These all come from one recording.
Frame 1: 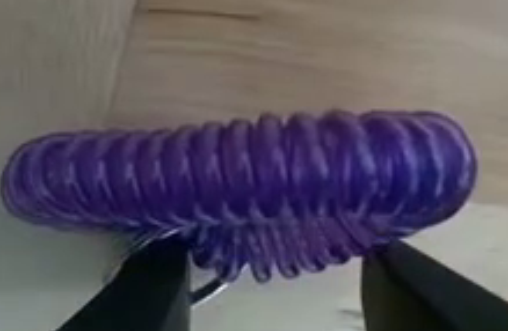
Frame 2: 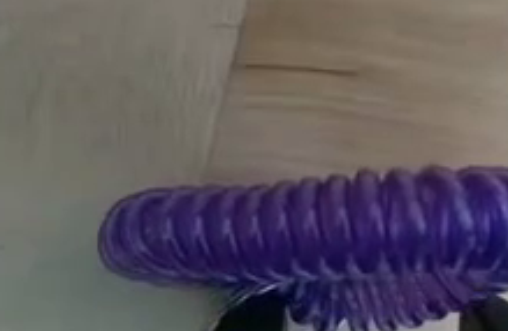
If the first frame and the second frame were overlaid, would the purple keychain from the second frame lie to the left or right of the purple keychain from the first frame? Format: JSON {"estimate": "right"}
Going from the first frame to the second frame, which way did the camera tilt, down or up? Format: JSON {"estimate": "up"}
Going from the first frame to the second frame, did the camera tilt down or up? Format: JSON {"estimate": "up"}
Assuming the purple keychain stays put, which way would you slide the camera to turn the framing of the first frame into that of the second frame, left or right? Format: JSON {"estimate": "left"}
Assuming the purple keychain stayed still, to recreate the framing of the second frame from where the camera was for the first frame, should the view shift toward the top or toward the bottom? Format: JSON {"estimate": "toward the top"}
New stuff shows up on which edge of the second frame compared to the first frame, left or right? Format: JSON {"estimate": "left"}
